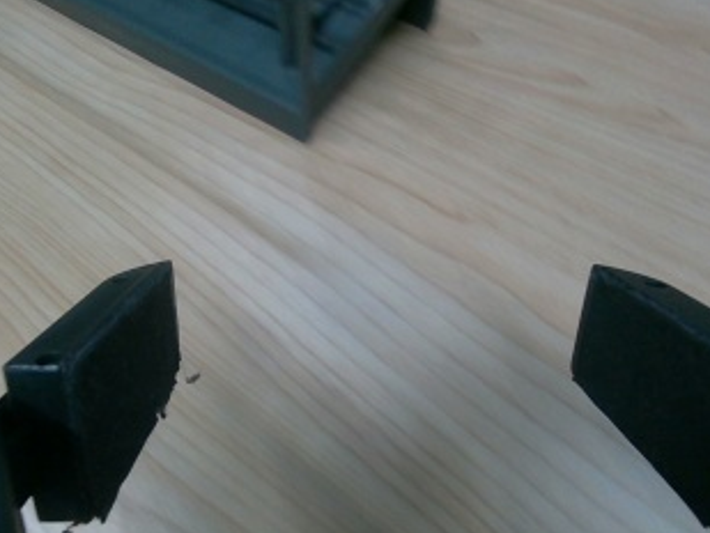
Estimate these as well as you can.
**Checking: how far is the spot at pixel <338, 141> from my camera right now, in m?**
0.192 meters

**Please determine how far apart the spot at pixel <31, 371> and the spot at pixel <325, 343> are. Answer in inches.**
3.7 inches

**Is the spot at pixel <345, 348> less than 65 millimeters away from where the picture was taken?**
no

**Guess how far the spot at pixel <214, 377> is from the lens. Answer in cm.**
14.0 centimeters

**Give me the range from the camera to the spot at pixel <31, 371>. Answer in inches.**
2.3 inches

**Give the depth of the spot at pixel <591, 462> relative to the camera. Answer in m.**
0.131 meters

